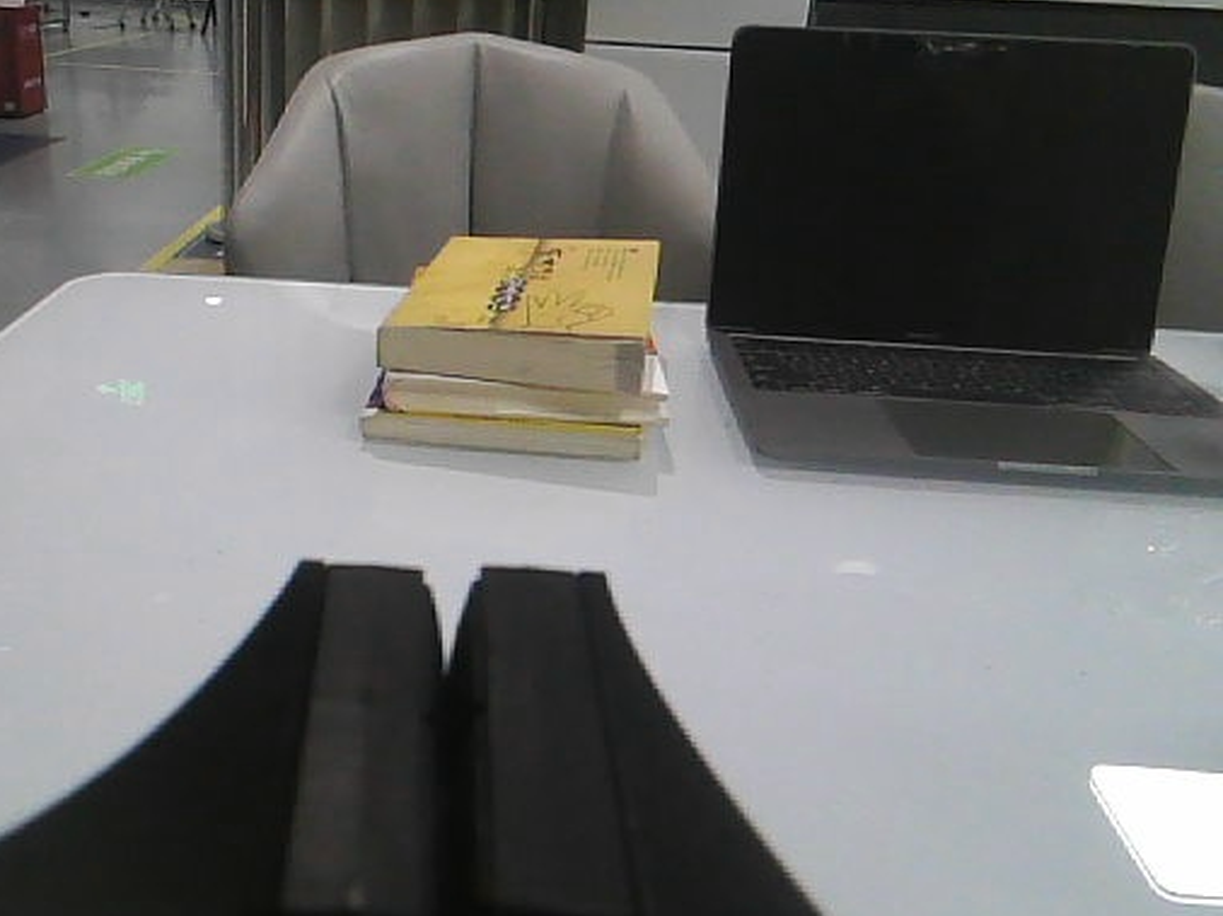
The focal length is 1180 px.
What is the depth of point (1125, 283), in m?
0.80
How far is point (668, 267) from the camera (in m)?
1.10
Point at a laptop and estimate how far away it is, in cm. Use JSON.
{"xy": [941, 238], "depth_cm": 80.0}
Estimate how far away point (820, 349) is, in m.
0.79
